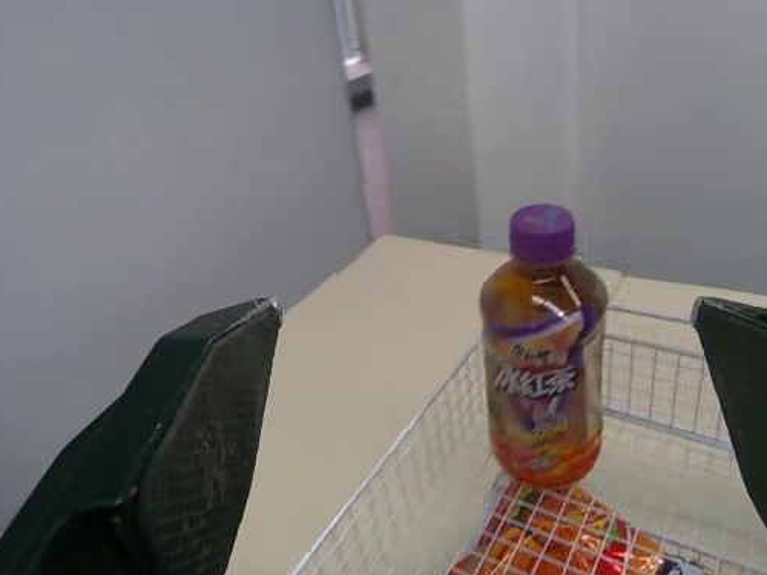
Query: Could a parallel gripper set to 4.4 centimeters close around the cap at x=542, y=227?
Result: Yes
